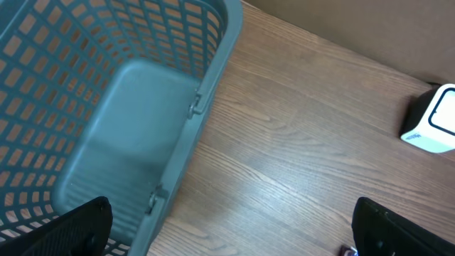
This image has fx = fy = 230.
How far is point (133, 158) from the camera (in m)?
0.49
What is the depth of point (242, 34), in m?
0.58
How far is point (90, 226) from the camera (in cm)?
8.0
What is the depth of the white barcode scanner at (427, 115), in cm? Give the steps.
Real span ≈ 12.9 cm
Opposite edges: (427, 92), (427, 151)
Span in the image = 151 - 92 = 59 px
Distance from the camera = focal length × real span / span in the image = 230 × 12.9 / 59 = 50.3 cm
